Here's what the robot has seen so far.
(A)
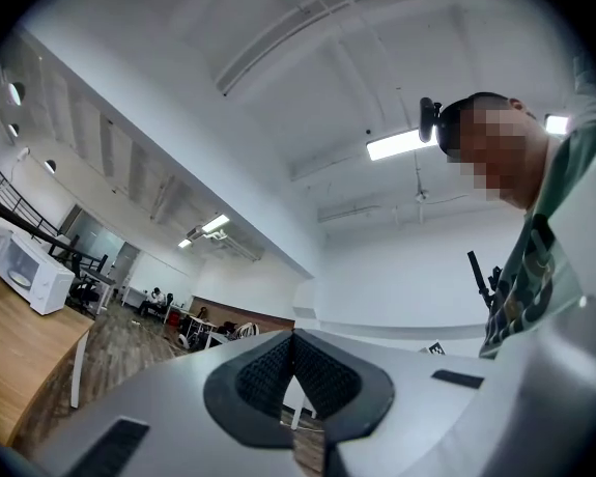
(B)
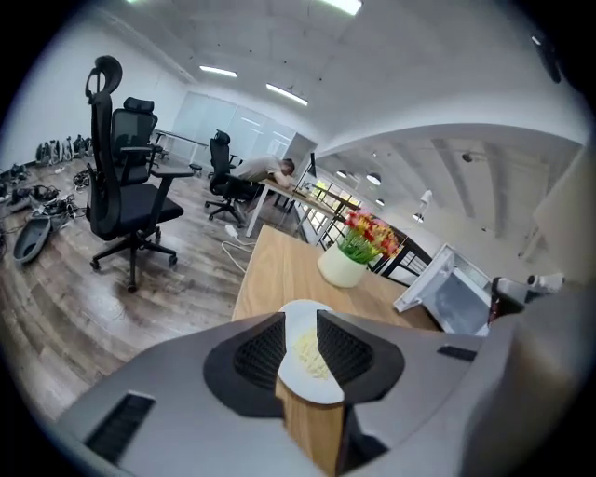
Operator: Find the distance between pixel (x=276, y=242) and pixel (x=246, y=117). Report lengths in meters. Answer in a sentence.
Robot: The distance of pixel (x=276, y=242) from pixel (x=246, y=117) is about 5.45 m.
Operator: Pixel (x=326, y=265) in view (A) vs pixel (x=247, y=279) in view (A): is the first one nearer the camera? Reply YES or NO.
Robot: YES
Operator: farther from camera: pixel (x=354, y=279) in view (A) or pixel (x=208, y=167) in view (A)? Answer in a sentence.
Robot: Ranking pixel (x=354, y=279) in view (A) and pixel (x=208, y=167) in view (A) by depth, the farther comes out as pixel (x=354, y=279) in view (A).
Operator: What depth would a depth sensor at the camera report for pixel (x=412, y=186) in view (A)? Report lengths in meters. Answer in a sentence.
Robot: The depth of pixel (x=412, y=186) in view (A) is 2.07 m.
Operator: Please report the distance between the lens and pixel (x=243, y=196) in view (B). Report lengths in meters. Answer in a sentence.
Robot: From where the picture was taken, pixel (x=243, y=196) in view (B) is about 1.67 m away.
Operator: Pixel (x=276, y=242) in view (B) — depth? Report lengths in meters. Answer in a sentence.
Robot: Relative to the camera, pixel (x=276, y=242) in view (B) sits at a depth of 0.39 m.
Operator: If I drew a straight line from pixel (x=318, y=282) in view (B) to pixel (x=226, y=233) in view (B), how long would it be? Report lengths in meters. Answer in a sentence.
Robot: The distance of pixel (x=318, y=282) in view (B) from pixel (x=226, y=233) in view (B) is about 1.62 m.
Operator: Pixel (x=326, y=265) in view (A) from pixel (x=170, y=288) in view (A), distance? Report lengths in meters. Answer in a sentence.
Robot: Pixel (x=326, y=265) in view (A) and pixel (x=170, y=288) in view (A) are 5.94 m apart.
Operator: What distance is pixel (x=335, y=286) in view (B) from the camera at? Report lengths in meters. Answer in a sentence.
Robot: The depth of pixel (x=335, y=286) in view (B) is 0.35 m.
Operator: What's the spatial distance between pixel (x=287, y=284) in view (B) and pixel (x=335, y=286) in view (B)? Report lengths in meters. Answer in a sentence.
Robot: Pixel (x=287, y=284) in view (B) and pixel (x=335, y=286) in view (B) sit about 0.14 m from each other.
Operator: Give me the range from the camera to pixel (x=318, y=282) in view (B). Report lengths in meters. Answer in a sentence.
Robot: Pixel (x=318, y=282) in view (B) lies at roughly 0.33 m from the camera.
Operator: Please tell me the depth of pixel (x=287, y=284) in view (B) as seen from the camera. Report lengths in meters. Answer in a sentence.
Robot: Measured from the camera, pixel (x=287, y=284) in view (B) is 0.27 m away.
